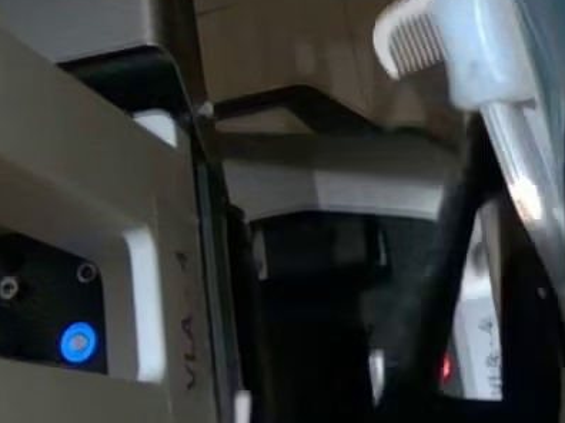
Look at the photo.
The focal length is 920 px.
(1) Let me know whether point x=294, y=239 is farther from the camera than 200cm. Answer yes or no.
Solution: No.
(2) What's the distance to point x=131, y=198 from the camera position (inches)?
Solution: 14.9in.
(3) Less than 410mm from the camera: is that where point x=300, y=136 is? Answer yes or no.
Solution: No.
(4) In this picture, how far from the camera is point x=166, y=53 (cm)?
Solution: 45.2cm.
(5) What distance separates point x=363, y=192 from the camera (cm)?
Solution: 85.4cm.
